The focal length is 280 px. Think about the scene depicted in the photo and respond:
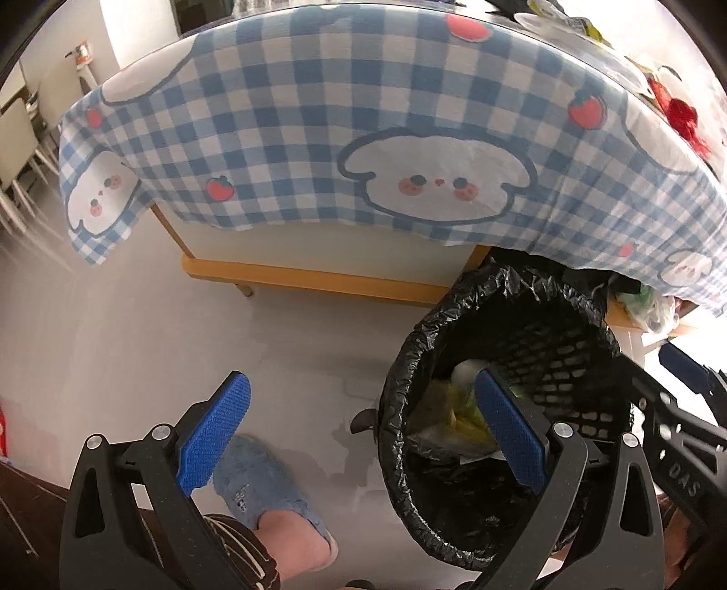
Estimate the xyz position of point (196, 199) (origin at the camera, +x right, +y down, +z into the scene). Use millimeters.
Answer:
(-134, -80, 189)

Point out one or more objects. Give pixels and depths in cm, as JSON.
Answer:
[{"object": "blue slipper", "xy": [268, 494], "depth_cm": 32.5}]

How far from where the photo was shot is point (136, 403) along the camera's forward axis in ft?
1.419

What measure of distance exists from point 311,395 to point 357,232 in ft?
0.998

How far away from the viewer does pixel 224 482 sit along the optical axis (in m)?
0.337

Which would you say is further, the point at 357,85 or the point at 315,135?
the point at 315,135

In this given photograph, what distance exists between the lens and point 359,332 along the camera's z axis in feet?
1.640

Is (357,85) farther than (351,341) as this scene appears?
No

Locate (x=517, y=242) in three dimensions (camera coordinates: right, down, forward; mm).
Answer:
(129, -46, 202)

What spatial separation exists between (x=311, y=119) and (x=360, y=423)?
23.3cm

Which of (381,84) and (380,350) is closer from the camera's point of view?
(381,84)

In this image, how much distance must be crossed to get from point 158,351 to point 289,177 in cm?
53.7

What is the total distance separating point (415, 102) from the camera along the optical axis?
0.381ft

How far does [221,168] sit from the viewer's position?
16.4 centimetres

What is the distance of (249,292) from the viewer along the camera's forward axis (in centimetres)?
52.1

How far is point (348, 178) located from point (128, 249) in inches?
32.09

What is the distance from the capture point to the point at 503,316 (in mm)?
266

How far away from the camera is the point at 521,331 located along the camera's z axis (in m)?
0.295
